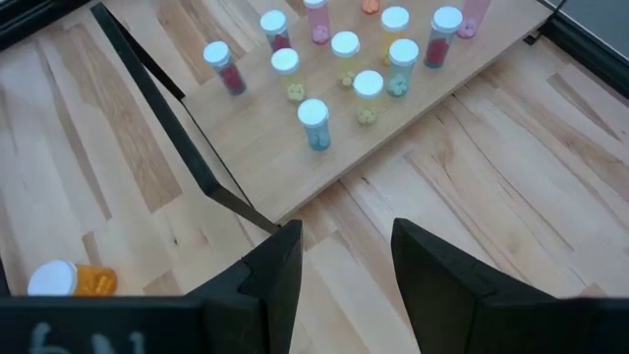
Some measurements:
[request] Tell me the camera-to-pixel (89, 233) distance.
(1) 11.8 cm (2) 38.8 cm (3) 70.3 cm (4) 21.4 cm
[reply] (2)
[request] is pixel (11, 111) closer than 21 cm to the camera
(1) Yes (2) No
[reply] (2)
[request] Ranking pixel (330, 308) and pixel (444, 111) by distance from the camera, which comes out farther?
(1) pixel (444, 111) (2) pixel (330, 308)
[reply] (1)
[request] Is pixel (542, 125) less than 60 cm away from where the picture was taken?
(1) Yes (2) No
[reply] (1)
